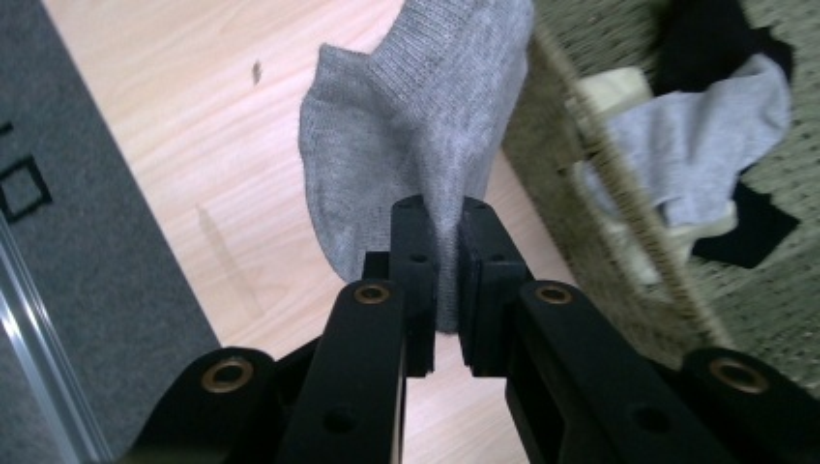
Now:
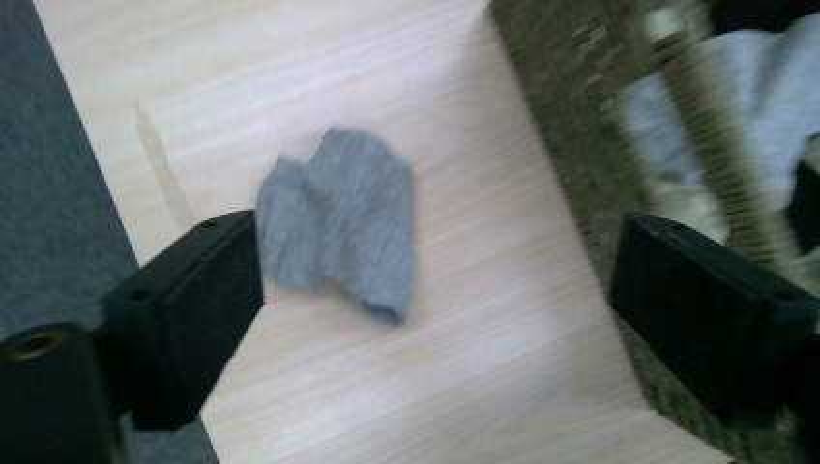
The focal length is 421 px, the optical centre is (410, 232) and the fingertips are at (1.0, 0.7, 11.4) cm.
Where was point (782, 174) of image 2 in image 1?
[722, 204]
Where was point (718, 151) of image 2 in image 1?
[638, 219]
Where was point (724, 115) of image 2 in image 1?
[635, 195]
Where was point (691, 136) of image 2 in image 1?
[619, 207]
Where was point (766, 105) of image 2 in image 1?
[697, 153]
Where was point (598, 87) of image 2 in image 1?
[555, 160]
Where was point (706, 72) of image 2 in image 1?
[618, 166]
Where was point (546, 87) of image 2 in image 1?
[519, 152]
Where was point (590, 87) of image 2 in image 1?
[550, 159]
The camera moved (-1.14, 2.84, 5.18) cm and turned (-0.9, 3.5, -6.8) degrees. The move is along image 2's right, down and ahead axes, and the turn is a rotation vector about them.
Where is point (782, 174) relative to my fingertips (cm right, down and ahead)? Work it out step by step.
Same point in image 1: (722, 204)
Lens distortion: small
Corrected for the turn = (722, 204) rotated by (0.9, -3.5, 6.8) degrees = (685, 233)
Shift in x = 685 − 782 = -97 px
Pixels from centre = 685 − 410 = 275 px
Depth = (focal length × move right − pixels from centre × move ahead) / shift = (421 × (-1.14) − 275 × 5.18) / (-97) = (-479.94 − 1424.5) / (-97) = -1904.44 / (-97) = 19.6 cm
Right of the camera ≈ 17.5 cm
Down from the camera ≈ -2.7 cm
From the fingertips = (right, down, depth) − fingertips = (17.5, -2.7, 19.6) − (1.0, 0.7, 11.4) = (16.5, -3.4, 8.2) cm
Between the fingers? no
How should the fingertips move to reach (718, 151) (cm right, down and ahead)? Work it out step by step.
Same point in image 1: (638, 219)
Lens distortion: small
Corrected for the turn = (638, 219) rotated by (0.9, -3.5, 6.8) degrees = (606, 238)
Shift in x = 606 − 718 = -112 px
Pixels from centre = 606 − 410 = 196 px
Depth = (focal length × move right − pixels from centre × move ahead) / shift = (421 × (-1.14) − 196 × 5.18) / (-112) = (-479.94 − 1015.28) / (-112) = -1495.22 / (-112) = 13.4 cm
Right of the camera = (x − centre x) × depth / focal length = (718 − 410) × 13.4 / 421 = 9.8 cm
Down from the camera = (y − centre y) × depth / focal length = (151 − 232) × 13.4 / 421 = -2.6 cm
From the fingertips = (right, down, depth) − fingertips = (9.8, -2.6, 13.4) − (1.0, 0.7, 11.4) = (8.8, -3.3, 2.0) cm
Between the fingers? no
